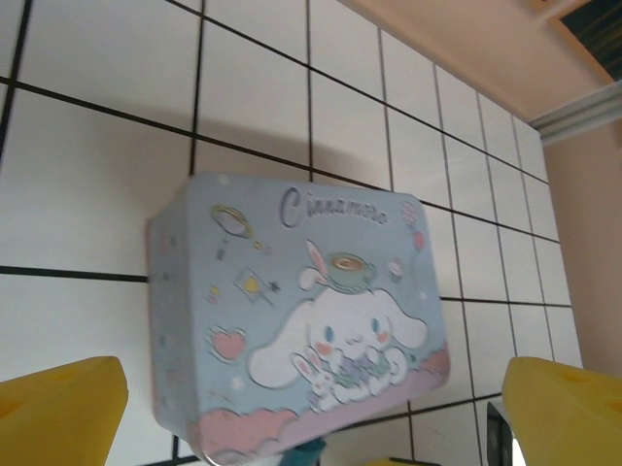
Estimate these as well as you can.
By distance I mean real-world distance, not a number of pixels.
Find the distance between pixel <468, 281> and pixel <511, 116>. Reply in plain English.
Answer: 33.0 centimetres or so.
From where this photo was taken, how far away is pixel <468, 281>? Reply in plain English.
Answer: 42.6 centimetres from the camera.
Range to pixel <38, 107>? Reply in plain English.
Answer: Around 20.9 centimetres.
Could you tell me how far apart pixel <417, 315> and pixel <368, 78> really are? Reply in plain English.
Answer: That's roughly 26.2 centimetres.
How far into the scene is pixel <417, 315>, counting from the camera? Reply in plain English.
Answer: Looks like 24.5 centimetres.
